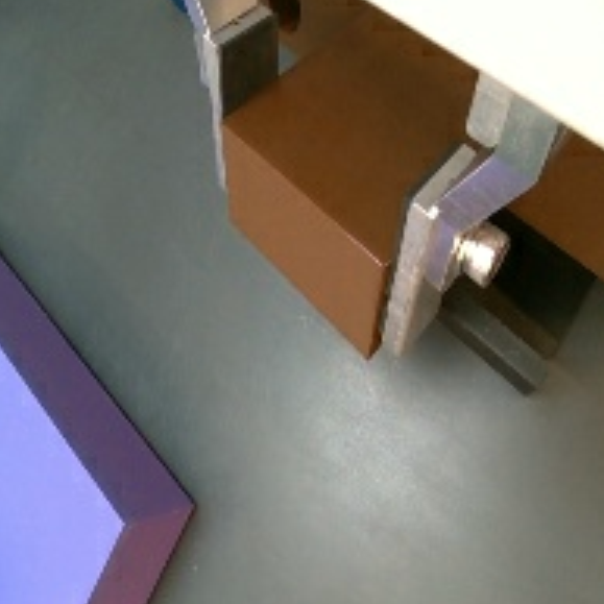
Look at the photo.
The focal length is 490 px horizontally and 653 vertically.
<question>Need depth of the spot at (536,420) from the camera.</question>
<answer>It's roughly 7.3 in from the lens.</answer>
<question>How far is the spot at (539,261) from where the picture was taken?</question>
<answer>7.4 in or so.</answer>
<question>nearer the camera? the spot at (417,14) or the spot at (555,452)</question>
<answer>the spot at (417,14)</answer>
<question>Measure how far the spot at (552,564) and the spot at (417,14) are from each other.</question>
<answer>About 6.4 in.</answer>
